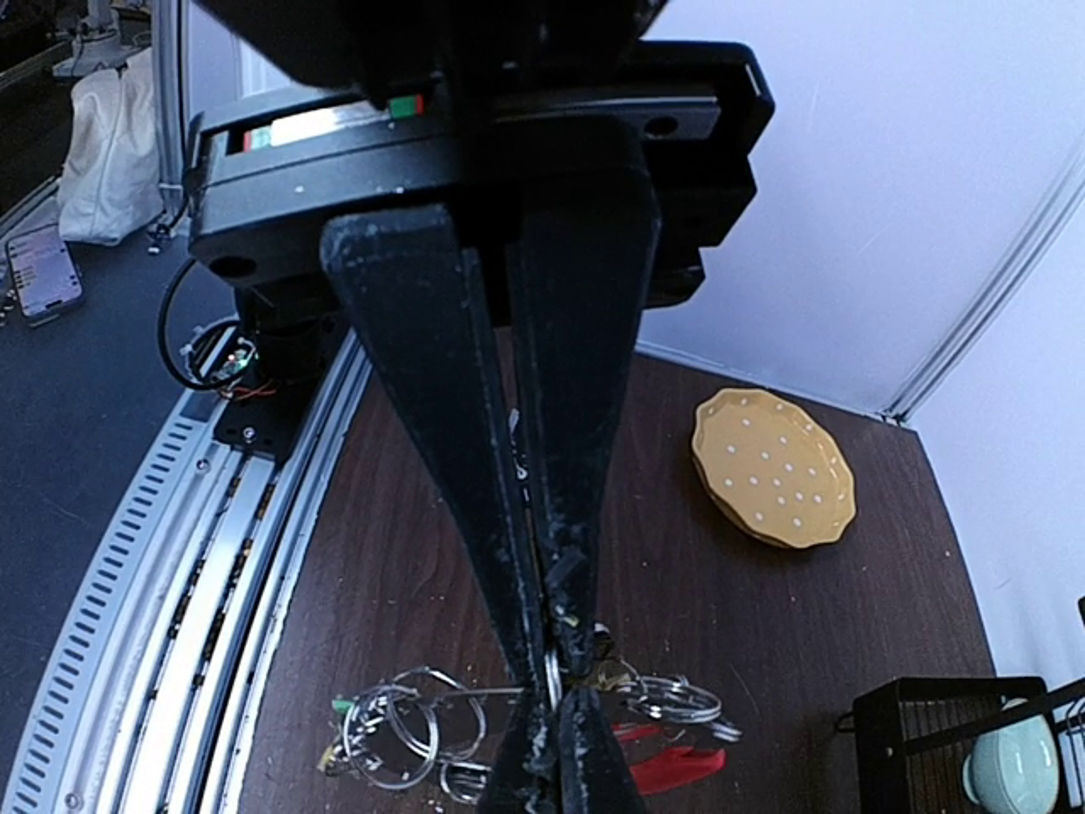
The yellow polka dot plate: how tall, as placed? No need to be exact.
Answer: About 0.02 metres.
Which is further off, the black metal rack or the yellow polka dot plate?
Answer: The yellow polka dot plate.
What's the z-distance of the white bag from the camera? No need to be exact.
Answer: About 0.47 metres.
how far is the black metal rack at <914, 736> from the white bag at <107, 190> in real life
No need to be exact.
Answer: About 0.97 metres.
